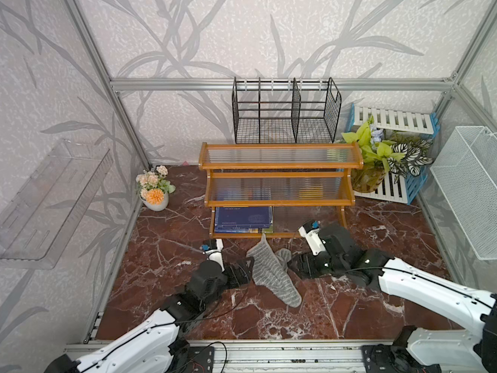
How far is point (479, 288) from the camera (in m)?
0.879
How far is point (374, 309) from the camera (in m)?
0.847
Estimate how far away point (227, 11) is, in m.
0.810
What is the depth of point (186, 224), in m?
1.037
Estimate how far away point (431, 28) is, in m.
0.850
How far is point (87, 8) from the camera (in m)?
0.796
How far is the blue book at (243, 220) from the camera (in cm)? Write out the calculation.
Physical size ≈ 21.6 cm
Edge pixels: (213, 220), (273, 220)
Size in pixels = 273 − 213 = 60 px
Focal length ≈ 280 px
Distance = focal length × physical size ÷ size in pixels = 280 × 21.6 ÷ 60 = 100.8 cm
